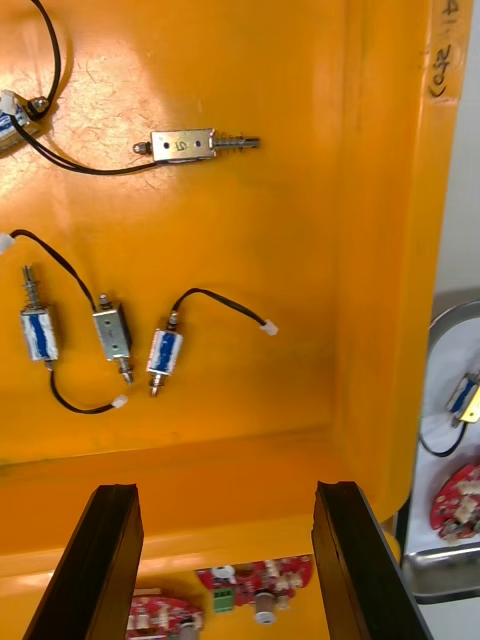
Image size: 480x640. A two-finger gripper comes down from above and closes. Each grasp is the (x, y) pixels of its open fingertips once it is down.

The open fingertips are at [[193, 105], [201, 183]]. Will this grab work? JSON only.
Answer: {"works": true}

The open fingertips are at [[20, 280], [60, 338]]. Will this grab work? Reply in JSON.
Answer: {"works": false, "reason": "too_narrow"}

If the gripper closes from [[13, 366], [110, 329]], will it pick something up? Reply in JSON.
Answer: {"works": false, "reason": "blocked"}

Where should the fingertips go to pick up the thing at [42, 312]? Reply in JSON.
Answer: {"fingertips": [[7, 313], [74, 305]]}

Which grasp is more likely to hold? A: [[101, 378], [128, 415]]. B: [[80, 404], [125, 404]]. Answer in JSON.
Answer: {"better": "A", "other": "slips"}

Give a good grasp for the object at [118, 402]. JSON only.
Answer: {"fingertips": [[90, 387], [114, 420]]}

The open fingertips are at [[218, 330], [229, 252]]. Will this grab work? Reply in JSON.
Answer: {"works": true}

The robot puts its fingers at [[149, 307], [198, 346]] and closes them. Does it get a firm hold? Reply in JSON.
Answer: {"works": true}

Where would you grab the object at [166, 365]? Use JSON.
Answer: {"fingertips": [[184, 392], [210, 258]]}

